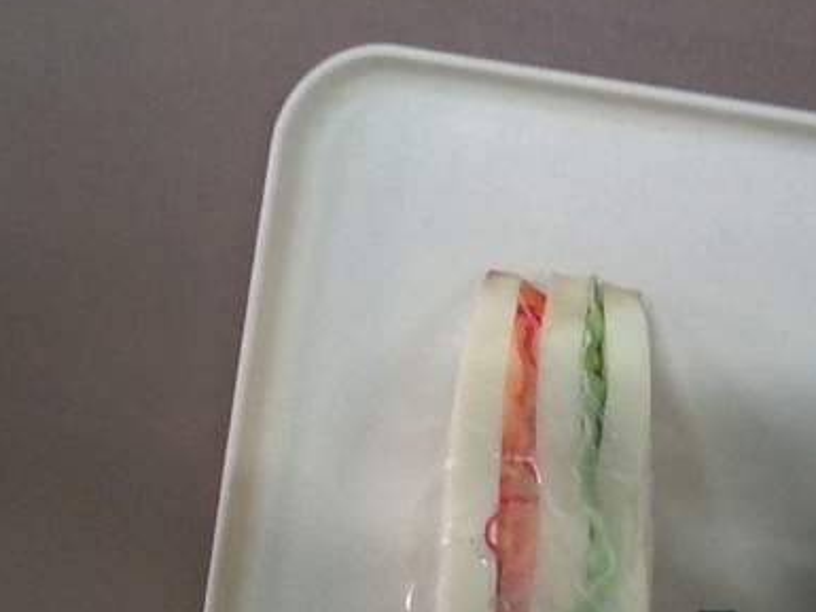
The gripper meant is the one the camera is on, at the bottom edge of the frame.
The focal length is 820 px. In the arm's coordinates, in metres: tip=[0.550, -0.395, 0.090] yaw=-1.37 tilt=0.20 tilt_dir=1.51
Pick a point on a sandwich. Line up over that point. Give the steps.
Sandwich: at (543, 547)
Going straight down, the gripper lands at: (469, 552)
Offset right in the image ≈ 0.015 m
Offset up in the image ≈ 0.000 m
Image right, in the arm's axes = (cos(yaw), sin(yaw)) = (cos(-1.37), sin(-1.37)) = (0.199, -0.980)
Image up, in the arm's axes = (-sin(yaw), cos(yaw)) = (0.980, 0.199)
Move = offset right * image right + offset up * image up = 0.015 * (0.199, -0.980) + 0.000 * (0.980, 0.199) = (0.003, -0.015) m
New position = tip + move = (0.550, -0.395) + (0.003, -0.015) = (0.553, -0.410) m
Distance to move = sqrt(0.003^2 + (-0.015)^2) = 0.015 m
Lined up to begin with (within 0.02 m)? 0.015 < 0.02, so yes
